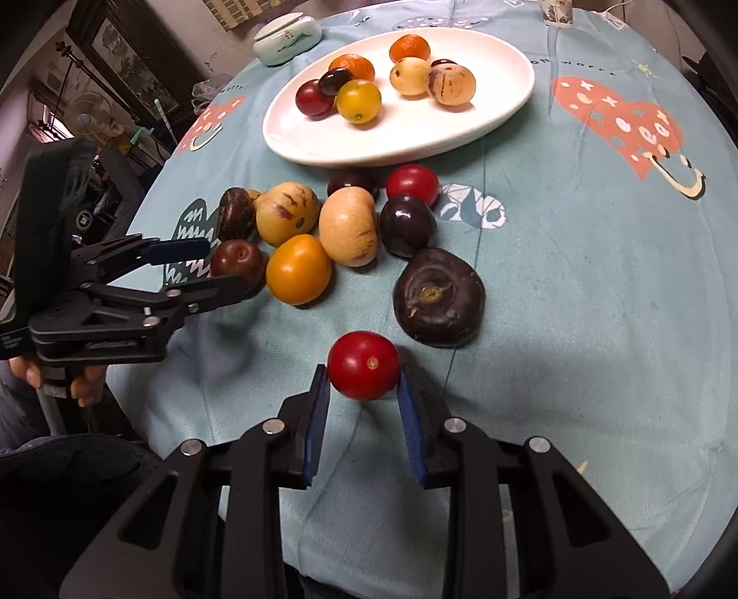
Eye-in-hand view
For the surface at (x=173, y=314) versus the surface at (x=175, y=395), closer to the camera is the surface at (x=173, y=314).
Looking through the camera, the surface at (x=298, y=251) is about 151mm away.
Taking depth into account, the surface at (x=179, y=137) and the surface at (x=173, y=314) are 1804mm apart.
